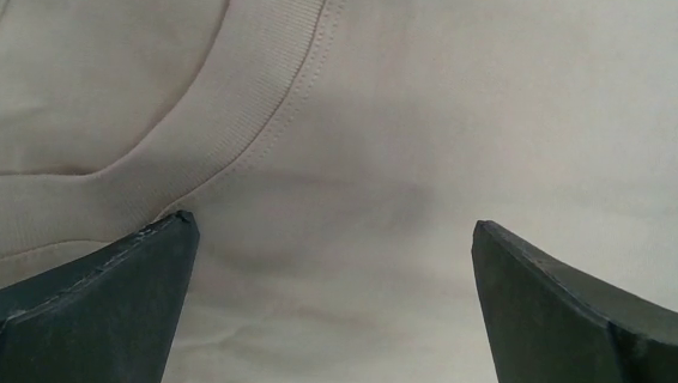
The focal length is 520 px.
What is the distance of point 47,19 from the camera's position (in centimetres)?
12.2

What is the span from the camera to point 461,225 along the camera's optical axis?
7.58 inches

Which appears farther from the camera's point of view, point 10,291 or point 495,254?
point 495,254

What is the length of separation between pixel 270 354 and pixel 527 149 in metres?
0.119

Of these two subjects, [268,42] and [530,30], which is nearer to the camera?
[268,42]

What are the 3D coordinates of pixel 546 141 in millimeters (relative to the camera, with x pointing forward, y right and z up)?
(193, 79, 19)

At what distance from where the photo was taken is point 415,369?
212mm

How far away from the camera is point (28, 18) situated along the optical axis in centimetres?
12.0

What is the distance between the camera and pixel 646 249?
238mm

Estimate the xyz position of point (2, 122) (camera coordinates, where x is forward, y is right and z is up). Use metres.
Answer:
(0.127, -0.082, 0.017)

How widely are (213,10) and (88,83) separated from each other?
37mm

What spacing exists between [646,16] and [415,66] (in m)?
0.099

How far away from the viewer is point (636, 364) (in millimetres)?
64

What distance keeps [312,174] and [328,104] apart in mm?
22

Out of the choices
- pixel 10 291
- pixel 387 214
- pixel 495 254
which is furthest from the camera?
pixel 387 214

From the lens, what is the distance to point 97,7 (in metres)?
0.125

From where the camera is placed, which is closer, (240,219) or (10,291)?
(10,291)

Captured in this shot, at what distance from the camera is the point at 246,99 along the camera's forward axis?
147 millimetres

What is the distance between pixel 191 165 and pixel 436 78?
0.268ft

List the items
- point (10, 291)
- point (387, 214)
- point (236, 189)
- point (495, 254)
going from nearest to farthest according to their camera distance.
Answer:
1. point (10, 291)
2. point (495, 254)
3. point (236, 189)
4. point (387, 214)

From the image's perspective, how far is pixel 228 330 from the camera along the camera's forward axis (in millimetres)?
173

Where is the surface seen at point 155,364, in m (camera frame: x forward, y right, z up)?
(0.127, -0.044, -0.042)
